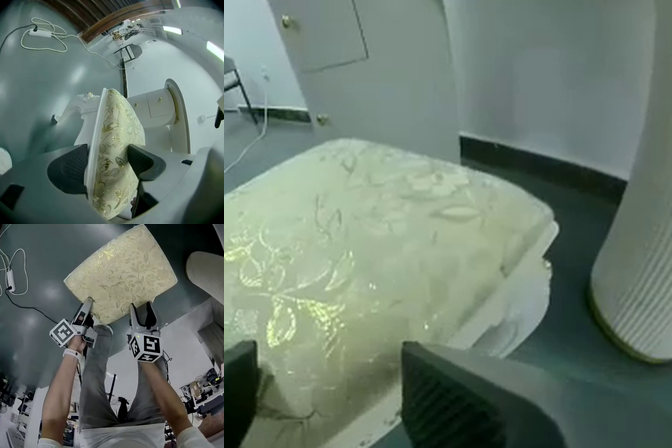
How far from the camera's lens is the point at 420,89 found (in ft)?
1.78

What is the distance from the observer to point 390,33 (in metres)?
0.45

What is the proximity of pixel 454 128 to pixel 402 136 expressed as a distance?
0.12 m

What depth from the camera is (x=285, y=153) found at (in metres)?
1.36

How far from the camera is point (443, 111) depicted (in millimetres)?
596

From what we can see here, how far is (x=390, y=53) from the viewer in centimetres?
48.0

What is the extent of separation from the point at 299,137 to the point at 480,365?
1.85 meters

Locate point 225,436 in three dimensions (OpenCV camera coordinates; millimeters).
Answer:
(-67, 79, 58)

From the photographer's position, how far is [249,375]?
0.250ft

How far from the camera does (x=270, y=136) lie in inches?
64.64

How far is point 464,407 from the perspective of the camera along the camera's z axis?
76mm

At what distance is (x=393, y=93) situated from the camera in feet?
1.77

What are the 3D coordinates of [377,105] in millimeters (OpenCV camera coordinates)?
(-140, -264, 560)

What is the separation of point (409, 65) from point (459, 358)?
550 millimetres

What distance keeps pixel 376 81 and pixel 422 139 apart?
0.567 ft

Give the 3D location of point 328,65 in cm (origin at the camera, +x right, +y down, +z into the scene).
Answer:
(-23.8, -36.1, 50.3)
